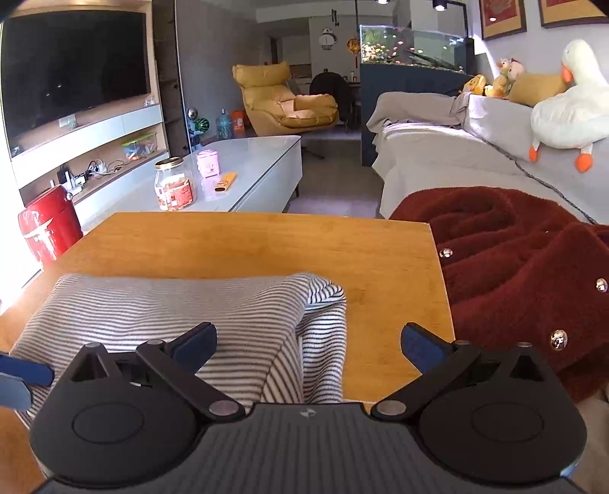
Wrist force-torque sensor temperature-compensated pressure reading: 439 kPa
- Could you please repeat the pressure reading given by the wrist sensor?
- The wrist sensor's pressure reading is 439 kPa.
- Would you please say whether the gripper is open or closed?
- It is open.
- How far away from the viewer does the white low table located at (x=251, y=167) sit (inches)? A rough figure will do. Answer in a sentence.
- Seen from the camera, the white low table located at (x=251, y=167) lies at a depth of 41 inches.
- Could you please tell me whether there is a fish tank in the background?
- Yes, there is.
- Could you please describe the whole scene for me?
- This is a living room seen from above a gripper, with a striped cloth on a wooden surface and a dark red garment with shiny buttons to the right. Behind them are a low coffee table, a television on the left, and a sofa with plush toys on the right. A tan armchair and a fish tank are further back.
